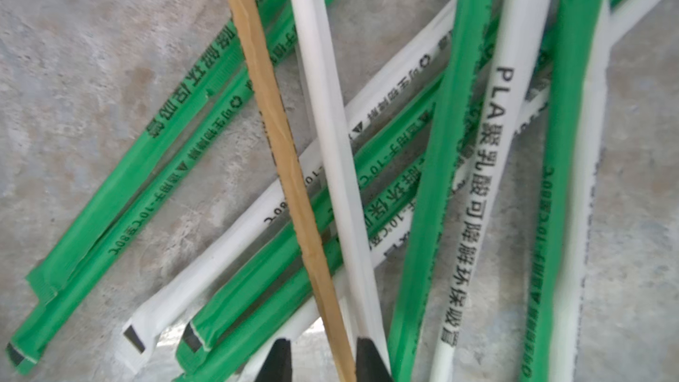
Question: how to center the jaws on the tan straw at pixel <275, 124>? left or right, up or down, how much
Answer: left by 0.019 m, up by 0.057 m

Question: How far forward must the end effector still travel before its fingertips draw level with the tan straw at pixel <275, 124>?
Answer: 0.032 m

